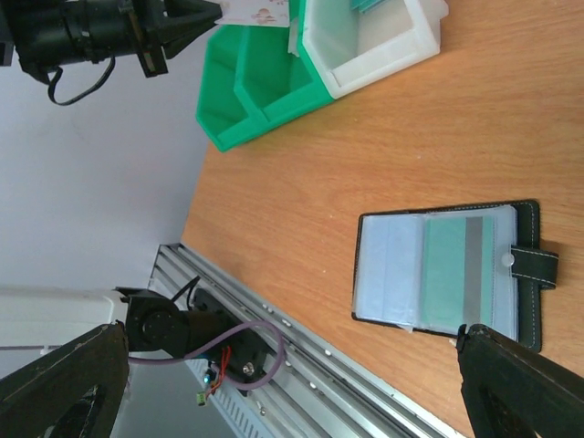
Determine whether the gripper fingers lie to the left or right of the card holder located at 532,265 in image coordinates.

Left

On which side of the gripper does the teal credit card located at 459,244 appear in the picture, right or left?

Right

